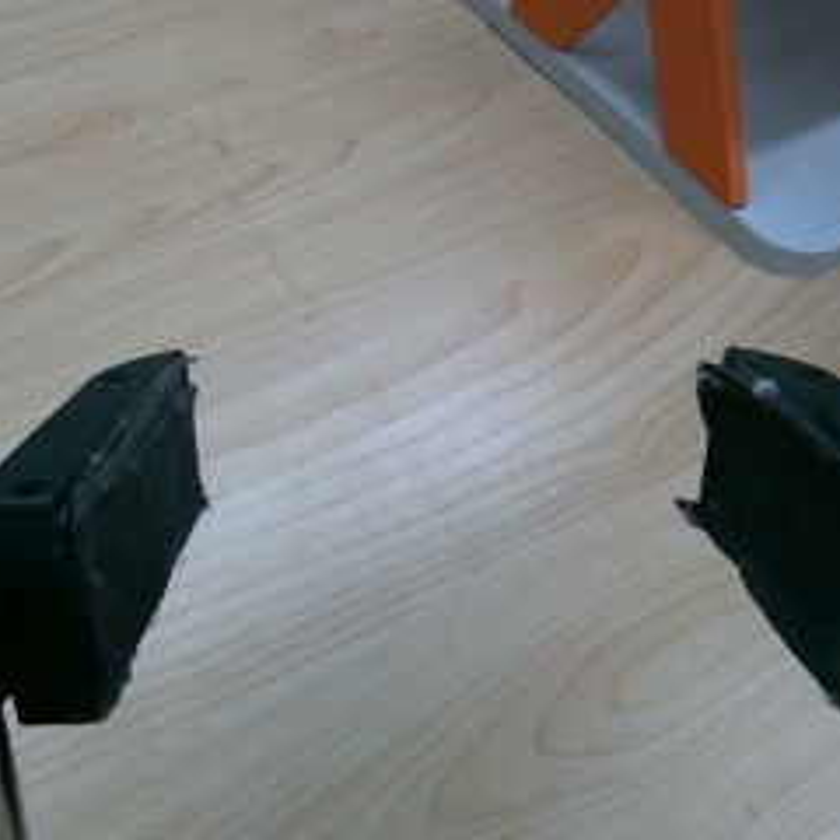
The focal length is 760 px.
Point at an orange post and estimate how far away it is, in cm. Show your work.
Location: (698, 85)
Edges: (664, 105), (741, 99)
Size in the image = √((741 − 664)² + (105 − 99)²) = 77 px
Actual size ≈ 2.7 cm
Depth = focal length × actual size ÷ size in the image = 760 × 2.7 ÷ 77 = 26.6 cm
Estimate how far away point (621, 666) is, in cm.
19.4
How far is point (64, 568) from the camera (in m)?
0.07
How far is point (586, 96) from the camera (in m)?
0.31
